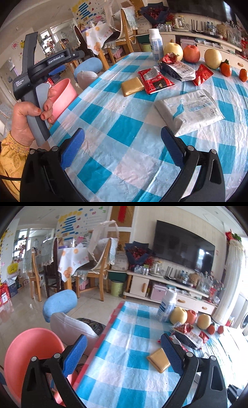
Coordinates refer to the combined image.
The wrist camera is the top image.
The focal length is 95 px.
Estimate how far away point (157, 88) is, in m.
0.224
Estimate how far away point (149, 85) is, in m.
0.236
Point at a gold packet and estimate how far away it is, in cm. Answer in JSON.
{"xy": [132, 86], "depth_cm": 25.7}
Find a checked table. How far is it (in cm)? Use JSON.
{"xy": [117, 130], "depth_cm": 18.7}
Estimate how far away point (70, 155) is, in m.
0.070
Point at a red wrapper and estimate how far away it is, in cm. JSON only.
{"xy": [156, 81], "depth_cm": 23.6}
